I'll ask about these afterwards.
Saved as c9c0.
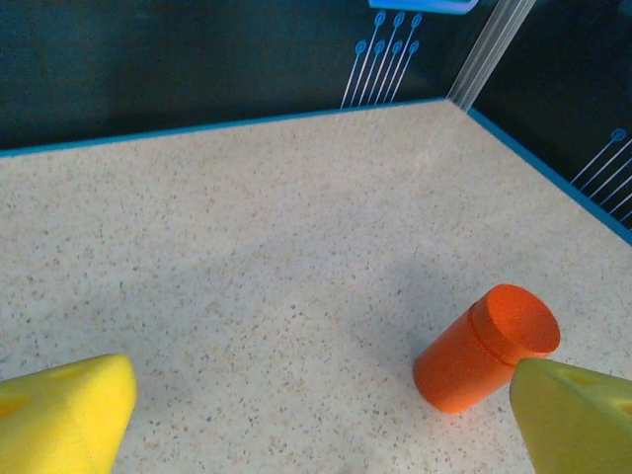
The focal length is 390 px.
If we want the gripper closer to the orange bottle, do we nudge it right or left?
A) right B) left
A

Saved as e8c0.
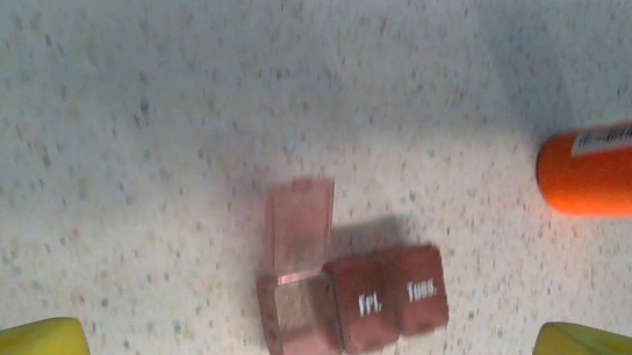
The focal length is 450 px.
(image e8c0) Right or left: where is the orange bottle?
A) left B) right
B

